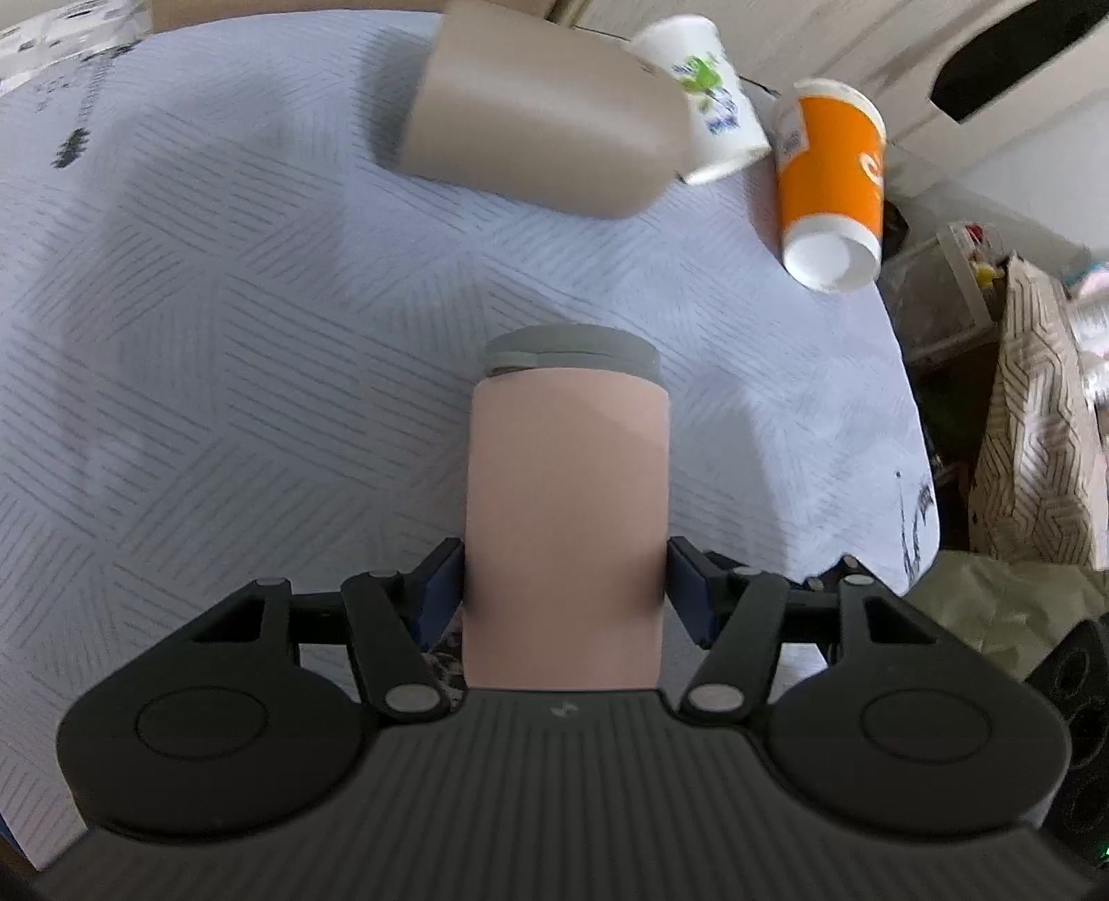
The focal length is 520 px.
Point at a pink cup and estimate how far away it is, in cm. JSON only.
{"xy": [565, 526], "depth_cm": 12.2}
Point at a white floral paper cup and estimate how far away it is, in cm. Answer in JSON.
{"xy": [706, 91], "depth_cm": 20.8}
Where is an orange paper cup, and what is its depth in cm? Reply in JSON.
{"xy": [828, 181], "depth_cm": 24.6}
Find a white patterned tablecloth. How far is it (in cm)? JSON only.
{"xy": [207, 312], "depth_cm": 14.4}
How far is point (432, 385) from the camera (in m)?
0.176
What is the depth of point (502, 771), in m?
0.048
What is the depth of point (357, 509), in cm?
15.6
